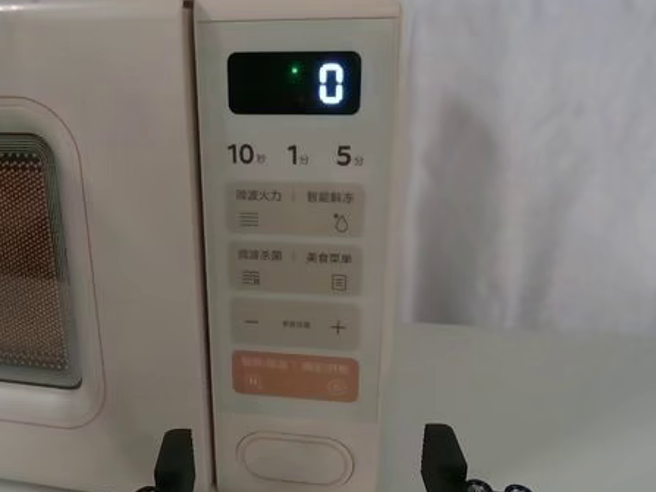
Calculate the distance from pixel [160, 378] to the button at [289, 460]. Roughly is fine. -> 75mm
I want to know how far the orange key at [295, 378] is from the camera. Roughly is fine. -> 266mm
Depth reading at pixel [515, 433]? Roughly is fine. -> 382mm
